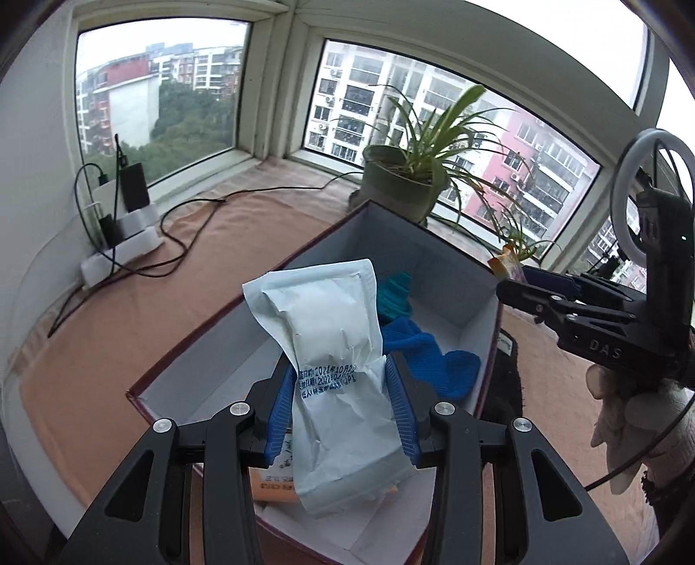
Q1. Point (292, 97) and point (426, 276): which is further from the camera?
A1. point (292, 97)

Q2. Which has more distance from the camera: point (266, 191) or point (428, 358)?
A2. point (266, 191)

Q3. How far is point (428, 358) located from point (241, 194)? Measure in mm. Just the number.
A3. 415

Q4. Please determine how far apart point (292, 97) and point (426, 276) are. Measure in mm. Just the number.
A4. 468

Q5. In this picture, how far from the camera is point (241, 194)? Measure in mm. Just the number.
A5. 436

